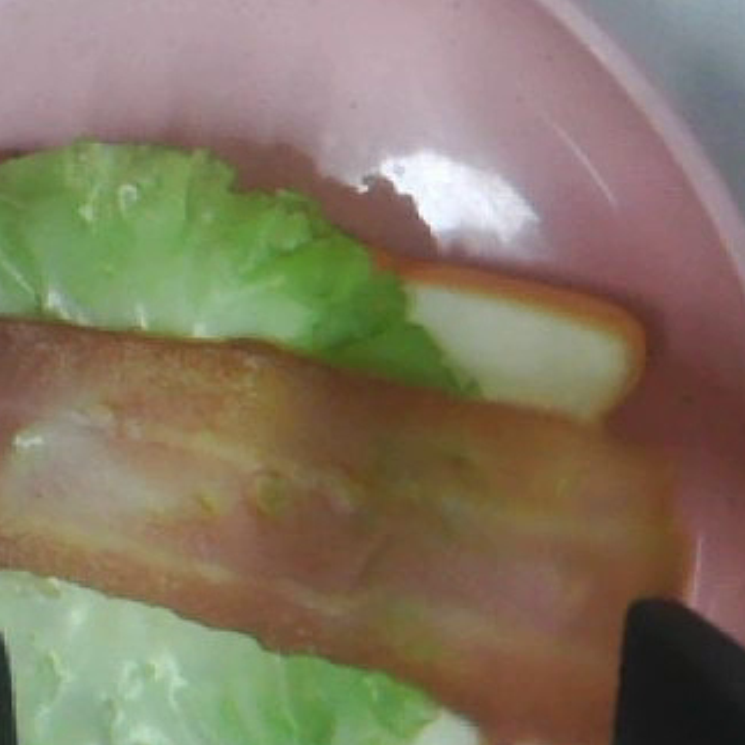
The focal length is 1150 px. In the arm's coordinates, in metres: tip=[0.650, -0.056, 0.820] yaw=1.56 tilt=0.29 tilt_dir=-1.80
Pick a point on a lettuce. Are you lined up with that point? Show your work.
Lettuce: pixel (158, 718)
Where the gripper would land: (380, 523)
Error right in the picture ≈ -0.034 m
Error up in the picture ≈ -0.038 m
Picture right, in the arm's axes = (cos(yaw), sin(yaw)) = (cos(1.56), sin(1.56)) = (0.011, 1.000)
Picture up, in the arm's axes = (-sin(yaw), cos(yaw)) = (-1.000, 0.011)
Move = error right · picture right + error up · picture up = -0.034 · (0.011, 1.000) + (-0.038) · (-1.000, 0.011) = (0.038, -0.034) m
New position = tip + move = (0.650, -0.056) + (0.038, -0.034) = (0.688, -0.090) m
Length of the move = √(0.038² + (-0.034)²) = 0.051 m
Lined up (within 0.02 m)? 0.051 ≥ 0.02, so no
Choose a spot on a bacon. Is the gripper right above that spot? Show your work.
Bacon: pixel (456, 544)
Where the gripper would land: (380, 523)
Error right in the picture ≈ 0.011 m
Error up in the picture ≈ -0.003 m
Picture right, in the arm's axes = (cos(yaw), sin(yaw)) = (cos(1.56), sin(1.56)) = (0.011, 1.000)
Picture up, in the arm's axes = (-sin(yaw), cos(yaw)) = (-1.000, 0.011)
Move = error right · picture right + error up · picture up = 0.011 · (0.011, 1.000) + (-0.003) · (-1.000, 0.011) = (0.003, 0.011) m
New position = tip + move = (0.650, -0.056) + (0.003, 0.011) = (0.653, -0.045) m
Length of the move = √(0.003² + 0.011²) = 0.011 m
Lined up (within 0.02 m)? 0.011 < 0.02, so yes
